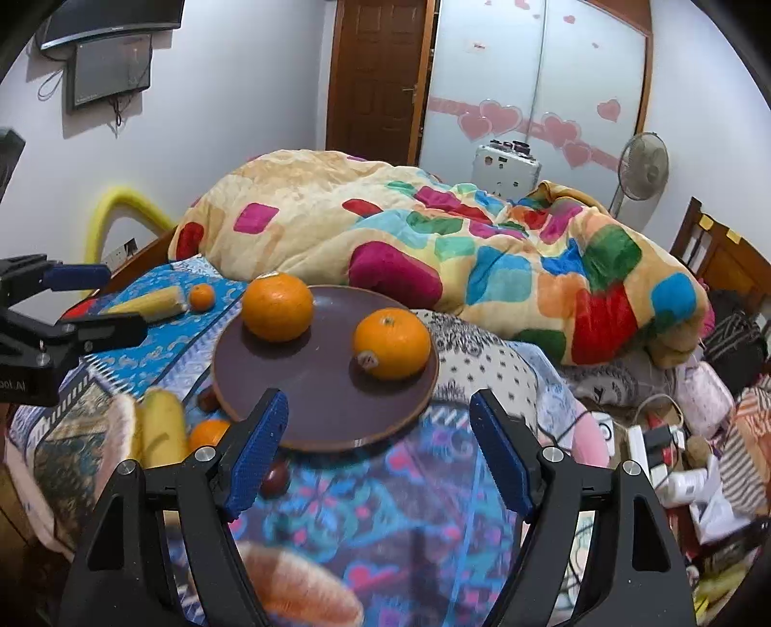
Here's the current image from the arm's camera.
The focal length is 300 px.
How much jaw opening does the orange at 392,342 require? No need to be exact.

About 6 cm

